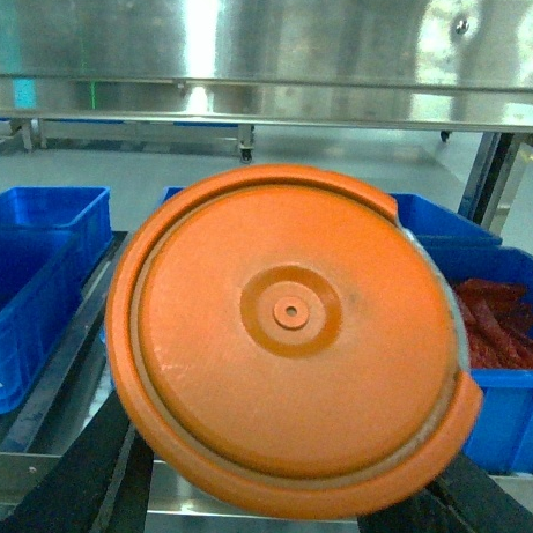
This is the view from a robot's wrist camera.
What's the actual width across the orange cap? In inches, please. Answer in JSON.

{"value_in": 1.9}

